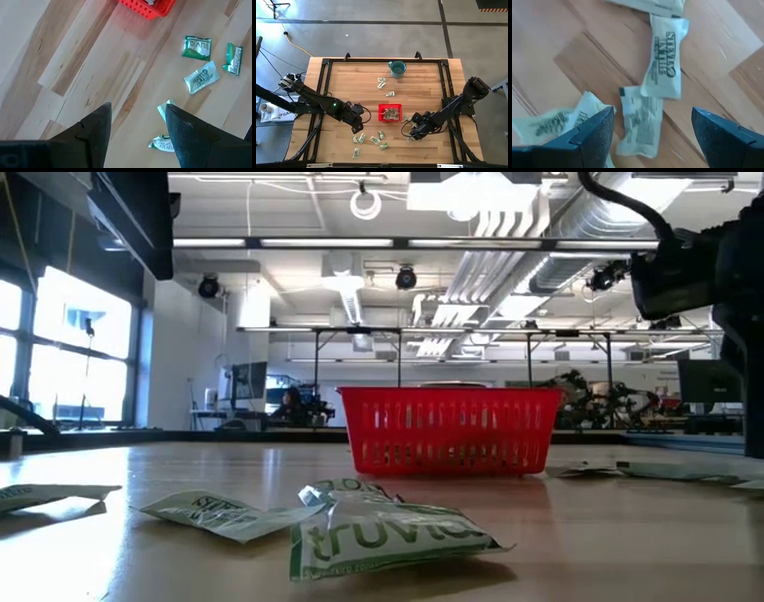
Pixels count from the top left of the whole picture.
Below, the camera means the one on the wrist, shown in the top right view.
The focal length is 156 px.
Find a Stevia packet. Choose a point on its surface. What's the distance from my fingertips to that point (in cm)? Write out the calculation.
Where the fingertips would meet: at (654, 113), depth ≈ 10.9 cm
Stevia packet: at (640, 121), depth ≈ 12.7 cm
Forward = object depth - fingertip depth = 12.7 - 10.9 = 1.8 cm
Right of the fingertips ≈ -1.0 cm
Down from the fingertips ≈ 1.0 cm
Total distance = sqrt(forward^2 + right^2 + down^2) = sqrt(1.8^2 + (-1.0)^2 + 1.0^2) = 2.3 cm
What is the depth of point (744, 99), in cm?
11.8
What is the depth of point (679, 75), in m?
0.118
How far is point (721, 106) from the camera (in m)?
0.121
